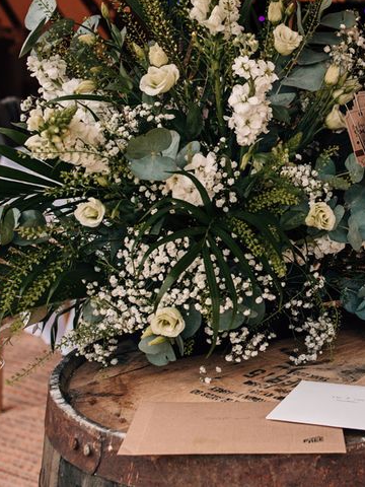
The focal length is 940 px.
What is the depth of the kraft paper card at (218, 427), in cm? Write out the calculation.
Endpoints: (126, 430), (342, 430)
Physical size ≈ 29.1 cm
Apparent size = 342 - 126 = 216 px
Depth = focal length · physical size / apparent size = 940 · 29.1 / 216 = 126.6 cm
